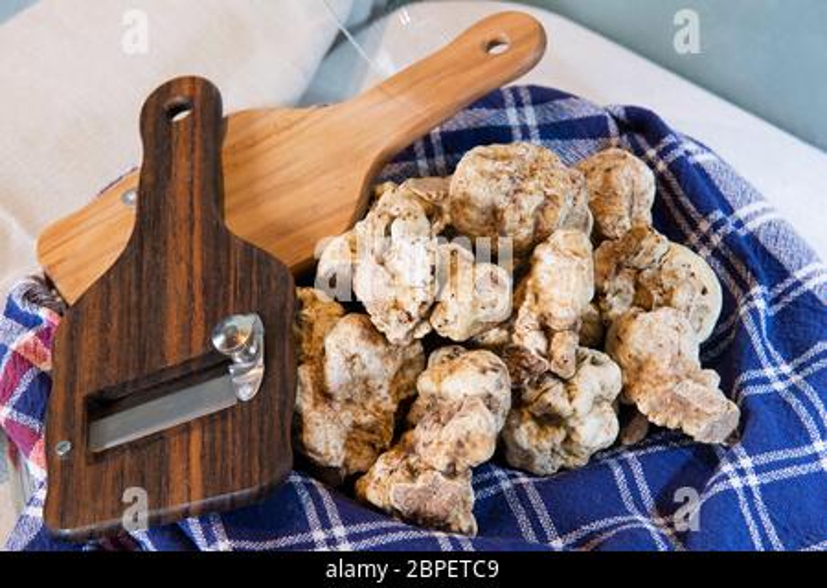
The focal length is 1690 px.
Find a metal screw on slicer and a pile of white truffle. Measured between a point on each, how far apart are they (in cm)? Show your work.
Metal screw on slicer: at (243, 351), depth ~ 62.3 cm
Pile of white truffle: at (500, 331), depth ~ 63.5 cm
Difference in the image plane ~ 9.6 cm
Depth difference = 63.5 - 62.3 = 1.2 cm
Straight-line distance = sqrt(difference in the image plane**2 + depth difference**2) = sqrt(9.6**2 + 1.2**2) = 9.7 cm
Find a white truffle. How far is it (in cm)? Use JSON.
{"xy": [350, 390], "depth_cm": 63.0}
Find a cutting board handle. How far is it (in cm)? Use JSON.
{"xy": [447, 81], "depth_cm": 72.3}
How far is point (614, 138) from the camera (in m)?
0.76
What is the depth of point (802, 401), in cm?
66.2
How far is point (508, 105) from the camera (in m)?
0.77
